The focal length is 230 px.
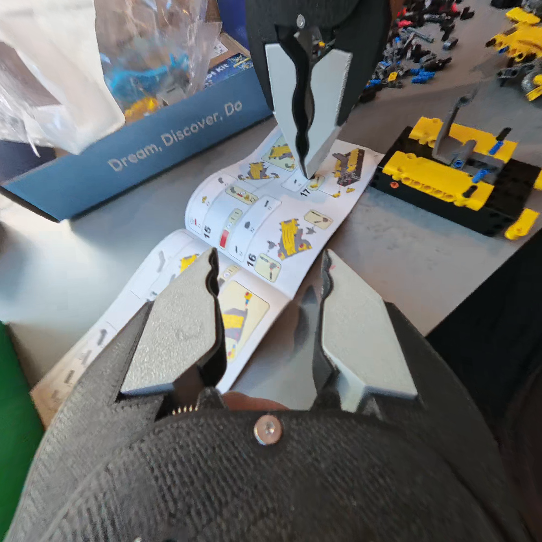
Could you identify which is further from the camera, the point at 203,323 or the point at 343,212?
the point at 343,212

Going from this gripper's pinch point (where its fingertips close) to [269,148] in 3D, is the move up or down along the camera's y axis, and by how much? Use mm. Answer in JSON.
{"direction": "up", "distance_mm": 121}

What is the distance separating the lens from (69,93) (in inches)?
5.94

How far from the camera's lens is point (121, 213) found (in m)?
0.246

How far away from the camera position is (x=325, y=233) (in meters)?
0.196

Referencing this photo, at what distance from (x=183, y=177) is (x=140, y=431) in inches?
10.06

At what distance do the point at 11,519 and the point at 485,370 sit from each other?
397 millimetres

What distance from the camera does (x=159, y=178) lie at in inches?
10.18

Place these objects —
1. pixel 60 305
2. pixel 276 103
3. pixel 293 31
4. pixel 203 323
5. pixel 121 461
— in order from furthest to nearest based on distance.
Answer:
pixel 60 305 > pixel 276 103 > pixel 293 31 > pixel 203 323 > pixel 121 461

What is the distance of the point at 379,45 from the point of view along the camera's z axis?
123mm

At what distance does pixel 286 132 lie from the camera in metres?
0.194

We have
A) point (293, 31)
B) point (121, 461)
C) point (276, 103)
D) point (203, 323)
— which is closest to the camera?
point (121, 461)

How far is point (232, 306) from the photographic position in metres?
0.178

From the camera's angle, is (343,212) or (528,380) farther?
(528,380)

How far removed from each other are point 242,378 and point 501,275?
1.078 ft

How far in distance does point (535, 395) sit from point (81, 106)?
46.5 centimetres

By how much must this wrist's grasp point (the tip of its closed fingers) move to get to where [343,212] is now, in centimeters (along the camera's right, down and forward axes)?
(6.7, -3.8, 5.5)

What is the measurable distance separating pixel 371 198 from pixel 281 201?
0.279ft

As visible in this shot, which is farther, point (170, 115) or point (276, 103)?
point (170, 115)

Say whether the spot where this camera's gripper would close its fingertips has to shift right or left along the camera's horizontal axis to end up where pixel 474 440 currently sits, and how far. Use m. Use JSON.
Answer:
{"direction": "right", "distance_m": 0.046}

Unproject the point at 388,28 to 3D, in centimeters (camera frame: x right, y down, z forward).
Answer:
(6.3, -13.0, 12.2)

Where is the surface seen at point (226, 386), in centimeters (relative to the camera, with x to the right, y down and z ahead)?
(-3.2, 8.2, 16.1)

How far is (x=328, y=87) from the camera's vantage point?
0.150 m

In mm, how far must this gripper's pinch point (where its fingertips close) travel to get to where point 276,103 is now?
122

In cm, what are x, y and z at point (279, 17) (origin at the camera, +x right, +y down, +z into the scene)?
(0.5, -15.1, 13.6)

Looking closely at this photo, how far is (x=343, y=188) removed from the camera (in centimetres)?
21.9

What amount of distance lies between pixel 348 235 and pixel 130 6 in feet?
0.721
